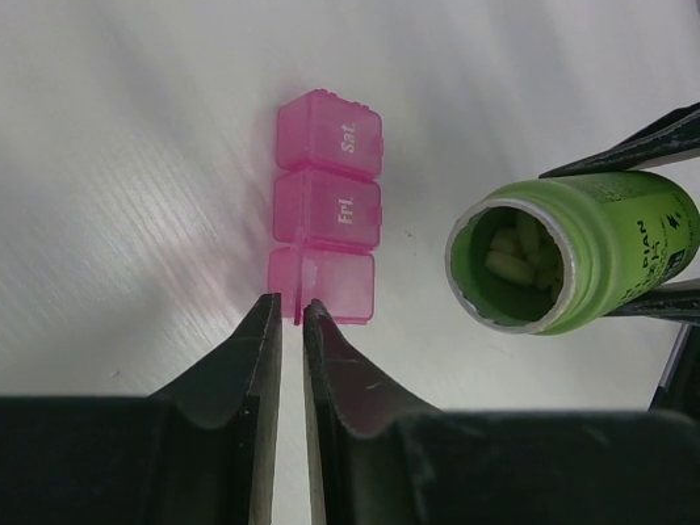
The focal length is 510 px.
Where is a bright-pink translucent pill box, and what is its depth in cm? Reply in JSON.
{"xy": [327, 133], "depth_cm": 18.7}
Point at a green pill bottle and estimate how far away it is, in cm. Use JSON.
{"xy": [623, 229], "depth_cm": 15.0}
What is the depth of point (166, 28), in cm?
17.8
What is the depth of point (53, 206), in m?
0.154
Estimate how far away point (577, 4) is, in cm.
36.0
